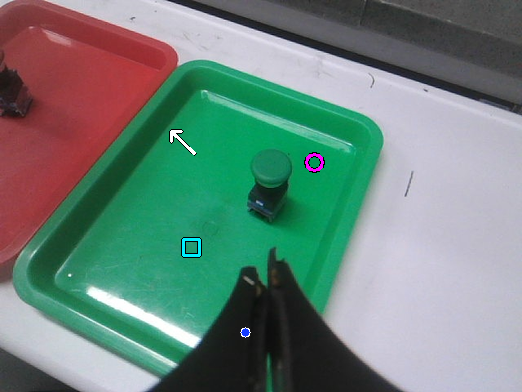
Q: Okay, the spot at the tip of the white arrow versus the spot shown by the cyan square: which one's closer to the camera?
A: I'd say the spot shown by the cyan square.
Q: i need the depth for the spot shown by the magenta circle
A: The spot shown by the magenta circle sits about 45.5 centimetres away.
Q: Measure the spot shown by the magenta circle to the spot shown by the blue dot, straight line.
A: I get 38.7 centimetres.
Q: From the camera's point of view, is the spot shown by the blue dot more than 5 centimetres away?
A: yes
